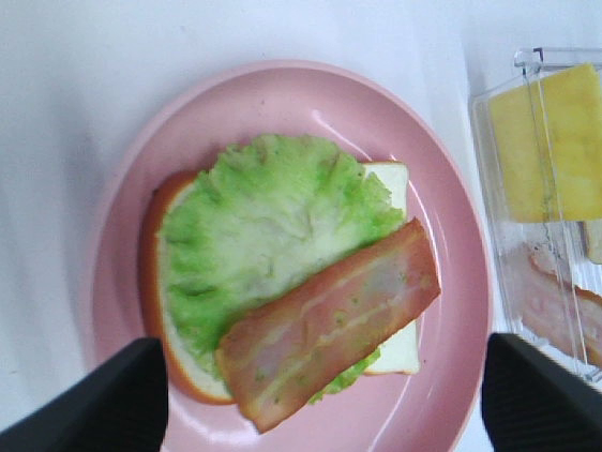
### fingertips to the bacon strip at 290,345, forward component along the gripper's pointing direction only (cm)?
Around 8.6 cm to go.

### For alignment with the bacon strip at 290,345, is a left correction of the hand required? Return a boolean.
true

